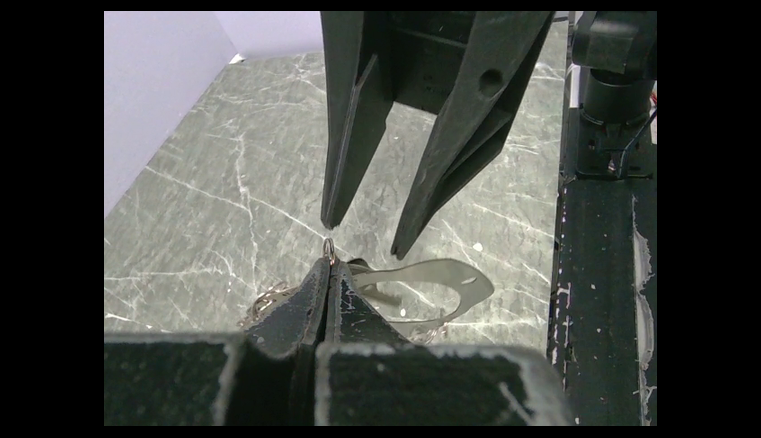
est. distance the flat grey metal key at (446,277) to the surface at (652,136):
27.8 centimetres.
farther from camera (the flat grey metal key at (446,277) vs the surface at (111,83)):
The surface at (111,83).
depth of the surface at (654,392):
30.6 centimetres.
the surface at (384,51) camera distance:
16.3 centimetres.
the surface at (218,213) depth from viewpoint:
57.0 centimetres.
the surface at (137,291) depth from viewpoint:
51.8 centimetres.
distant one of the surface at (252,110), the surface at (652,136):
The surface at (252,110).
